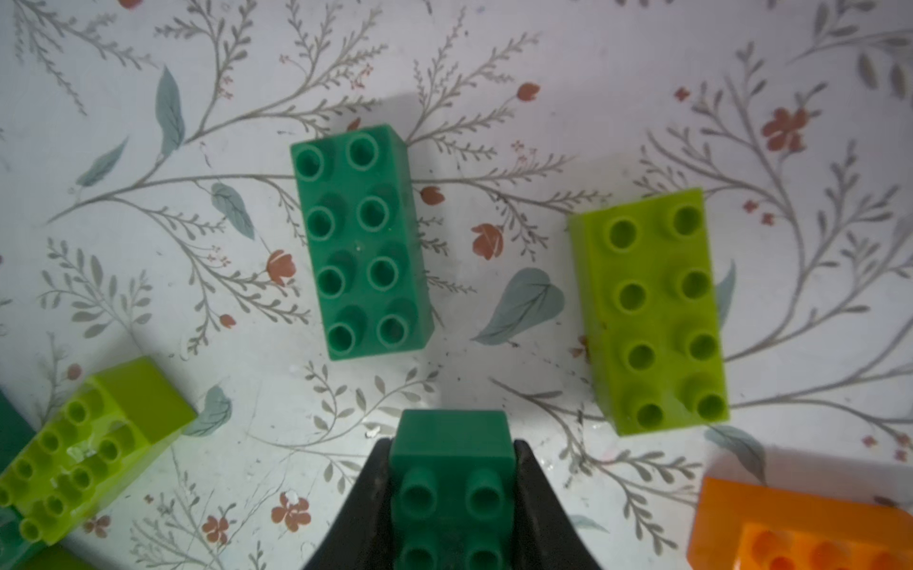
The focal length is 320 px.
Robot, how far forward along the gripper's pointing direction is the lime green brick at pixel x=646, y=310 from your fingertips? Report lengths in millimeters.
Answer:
14mm more.
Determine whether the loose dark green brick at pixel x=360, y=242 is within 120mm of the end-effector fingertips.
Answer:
yes
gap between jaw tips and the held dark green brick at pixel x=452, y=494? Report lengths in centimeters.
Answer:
The fingertips are 1.6cm from the held dark green brick at pixel x=452, y=494.
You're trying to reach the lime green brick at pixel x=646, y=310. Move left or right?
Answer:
Should be right.
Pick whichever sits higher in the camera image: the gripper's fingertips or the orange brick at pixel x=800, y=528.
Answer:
The gripper's fingertips are higher in the camera image.
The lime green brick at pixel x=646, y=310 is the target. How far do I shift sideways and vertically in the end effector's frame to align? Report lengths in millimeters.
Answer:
In the gripper's frame, pointing the fingers straight at the lime green brick at pixel x=646, y=310 calls for a shift of 54mm to the right and 40mm up.
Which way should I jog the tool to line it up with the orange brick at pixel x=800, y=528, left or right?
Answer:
right
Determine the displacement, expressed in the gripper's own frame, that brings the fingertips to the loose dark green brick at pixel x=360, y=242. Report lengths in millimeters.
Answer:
The fingertips will meet the loose dark green brick at pixel x=360, y=242 after a gripper-frame move of 29mm to the left, 53mm up and 29mm forward.
